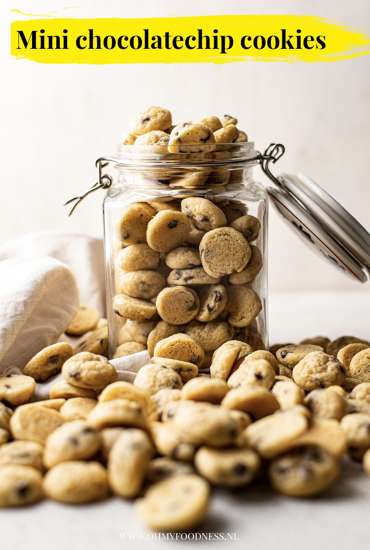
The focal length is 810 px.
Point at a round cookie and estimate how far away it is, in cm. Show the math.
Location: (175, 503)
Opposite edges: (140, 516), (209, 491)
Size in the image = sqrt((209 - 140)^2 + (516 - 491)^2) = 73 px
Real size: about 3.0 cm
Depth = focal length * real size / size in the image = 810 * 3.0 / 73 = 33.3 cm
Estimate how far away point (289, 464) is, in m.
0.349
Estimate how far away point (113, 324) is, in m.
0.490
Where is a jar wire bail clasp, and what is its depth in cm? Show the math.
Location: (96, 186)
Opposite edges: (68, 215), (110, 159)
Size in the image = sqrt((110 - 68)^2 + (215 - 159)^2) = 70 px
Real size: about 4.3 cm
Depth = focal length * real size / size in the image = 810 * 4.3 / 70 = 49.8 cm
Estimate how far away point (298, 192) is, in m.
0.476
